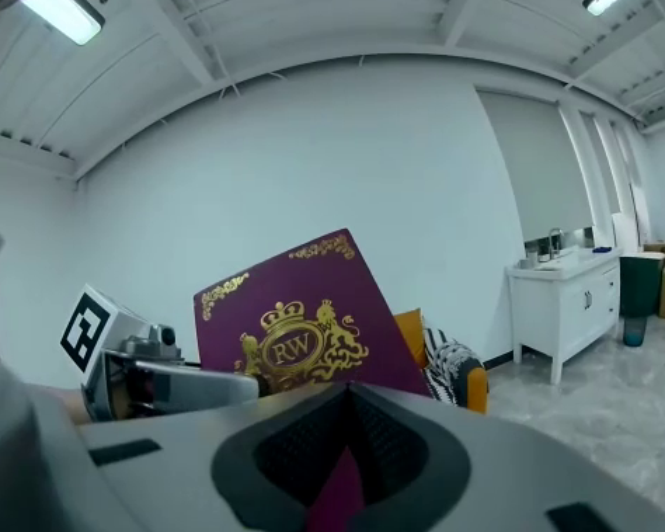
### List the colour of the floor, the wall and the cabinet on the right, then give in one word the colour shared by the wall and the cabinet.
White

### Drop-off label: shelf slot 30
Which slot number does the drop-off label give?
Slot 30

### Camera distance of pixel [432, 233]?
Around 137 centimeters.

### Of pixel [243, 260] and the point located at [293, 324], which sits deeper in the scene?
Farther: pixel [243, 260]

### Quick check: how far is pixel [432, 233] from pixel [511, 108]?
Roughly 180 centimeters in a straight line.

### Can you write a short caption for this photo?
A purple box-like item with a gold crest is seen up close in a white room.

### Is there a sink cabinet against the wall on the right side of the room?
Yes, a white cabinet with a faucet stands on the right.

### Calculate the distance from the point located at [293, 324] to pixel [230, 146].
180 centimeters

